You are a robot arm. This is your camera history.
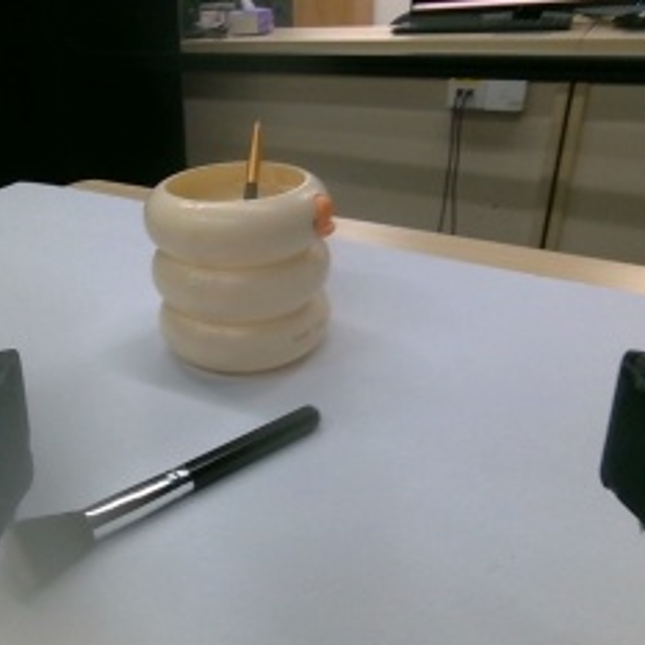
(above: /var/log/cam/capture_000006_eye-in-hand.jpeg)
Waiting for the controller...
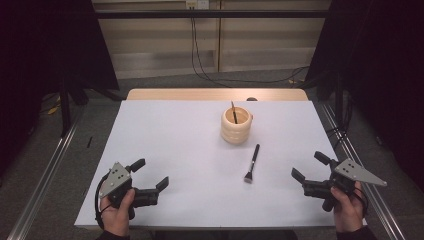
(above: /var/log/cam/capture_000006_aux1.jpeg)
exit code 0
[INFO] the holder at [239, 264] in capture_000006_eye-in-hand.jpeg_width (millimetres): 95
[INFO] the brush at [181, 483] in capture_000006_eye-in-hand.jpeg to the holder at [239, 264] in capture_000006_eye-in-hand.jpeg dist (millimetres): 111
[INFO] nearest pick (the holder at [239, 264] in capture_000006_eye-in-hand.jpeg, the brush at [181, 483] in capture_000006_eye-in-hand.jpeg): brush
